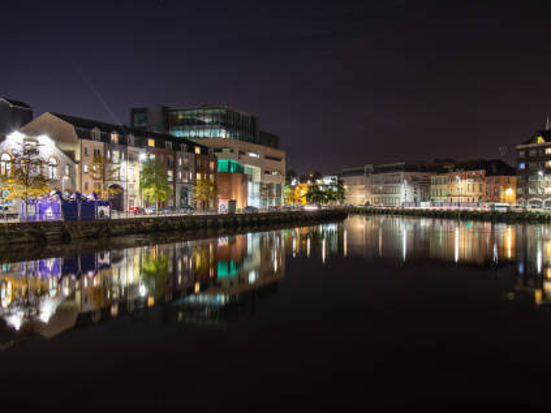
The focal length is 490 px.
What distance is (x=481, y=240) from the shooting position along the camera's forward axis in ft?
157

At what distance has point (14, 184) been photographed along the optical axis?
4341cm

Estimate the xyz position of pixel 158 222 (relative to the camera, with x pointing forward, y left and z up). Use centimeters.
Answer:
(5020, 1209, -162)

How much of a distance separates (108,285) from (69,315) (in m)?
5.20

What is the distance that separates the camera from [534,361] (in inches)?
447

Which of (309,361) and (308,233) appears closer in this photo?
(309,361)

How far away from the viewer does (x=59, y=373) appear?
32.9ft

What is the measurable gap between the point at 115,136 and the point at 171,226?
2011 cm

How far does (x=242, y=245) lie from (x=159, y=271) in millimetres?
16035

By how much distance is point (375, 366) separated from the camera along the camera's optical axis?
1087 cm

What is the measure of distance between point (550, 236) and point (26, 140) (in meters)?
55.8

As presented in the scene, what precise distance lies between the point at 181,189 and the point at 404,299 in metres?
63.2

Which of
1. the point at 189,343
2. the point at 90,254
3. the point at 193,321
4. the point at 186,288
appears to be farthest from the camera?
the point at 90,254

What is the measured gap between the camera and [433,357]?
11.5 meters

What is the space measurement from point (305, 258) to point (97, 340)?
20894 mm

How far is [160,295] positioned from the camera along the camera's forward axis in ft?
61.2

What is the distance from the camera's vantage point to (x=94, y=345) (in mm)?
11986

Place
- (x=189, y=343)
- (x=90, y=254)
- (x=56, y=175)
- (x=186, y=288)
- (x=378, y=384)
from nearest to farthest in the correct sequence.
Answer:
(x=378, y=384) < (x=189, y=343) < (x=186, y=288) < (x=90, y=254) < (x=56, y=175)

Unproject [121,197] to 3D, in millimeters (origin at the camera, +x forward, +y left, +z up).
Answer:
(66076, 20884, 1225)

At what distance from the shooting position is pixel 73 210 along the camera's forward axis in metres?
43.0

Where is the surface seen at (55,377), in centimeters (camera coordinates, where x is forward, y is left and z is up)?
(978, 446, -346)

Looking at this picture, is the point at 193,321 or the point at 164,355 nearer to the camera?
the point at 164,355
